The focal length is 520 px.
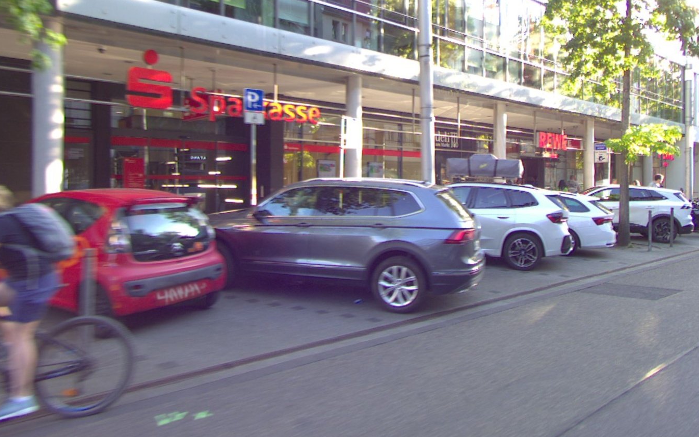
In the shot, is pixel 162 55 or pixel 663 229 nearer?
pixel 162 55

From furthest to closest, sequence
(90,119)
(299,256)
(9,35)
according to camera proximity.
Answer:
(90,119), (9,35), (299,256)

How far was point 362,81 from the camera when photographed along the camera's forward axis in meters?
13.5

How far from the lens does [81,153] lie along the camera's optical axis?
44.8 ft

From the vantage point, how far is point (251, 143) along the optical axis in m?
15.2

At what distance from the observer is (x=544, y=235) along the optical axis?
32.2 ft

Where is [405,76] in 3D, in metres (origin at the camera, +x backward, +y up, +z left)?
(-13.13, 3.53, -1.44)

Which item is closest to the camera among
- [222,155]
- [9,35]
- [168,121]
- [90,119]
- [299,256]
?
[299,256]

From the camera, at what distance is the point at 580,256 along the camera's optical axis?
37.5 feet

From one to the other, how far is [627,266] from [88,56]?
11.6m

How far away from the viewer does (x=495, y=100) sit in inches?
659

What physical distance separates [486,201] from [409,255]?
13.4ft

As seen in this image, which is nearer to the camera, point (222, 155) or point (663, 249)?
point (663, 249)

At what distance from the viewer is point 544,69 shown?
17.6 meters

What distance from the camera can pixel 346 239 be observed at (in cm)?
683

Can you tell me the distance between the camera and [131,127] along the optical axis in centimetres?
1326

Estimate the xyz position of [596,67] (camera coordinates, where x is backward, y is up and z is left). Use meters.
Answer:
(-14.13, 4.07, -6.91)

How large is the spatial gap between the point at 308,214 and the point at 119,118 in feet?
38.9

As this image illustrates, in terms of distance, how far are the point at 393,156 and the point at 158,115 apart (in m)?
9.42

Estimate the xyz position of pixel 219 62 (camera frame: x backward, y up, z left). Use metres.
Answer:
(-10.87, 3.21, 2.79)

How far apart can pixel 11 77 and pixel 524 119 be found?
17397 mm

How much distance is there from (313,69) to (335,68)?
62 cm

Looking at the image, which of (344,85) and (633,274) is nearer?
(633,274)
